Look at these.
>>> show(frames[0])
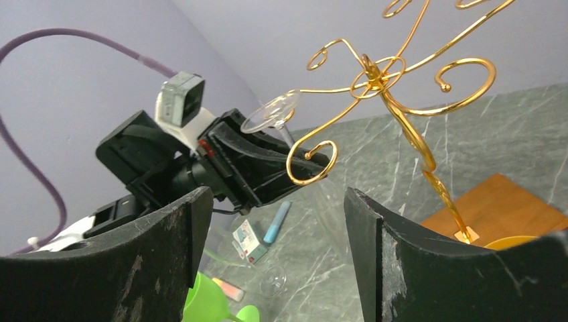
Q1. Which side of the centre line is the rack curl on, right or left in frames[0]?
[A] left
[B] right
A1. [B]

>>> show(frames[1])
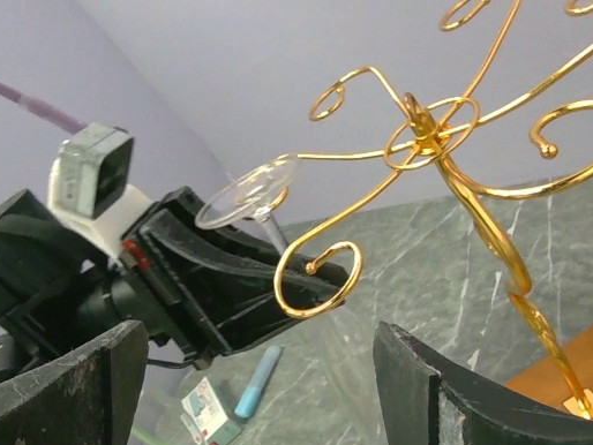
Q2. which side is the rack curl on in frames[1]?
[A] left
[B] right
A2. [B]

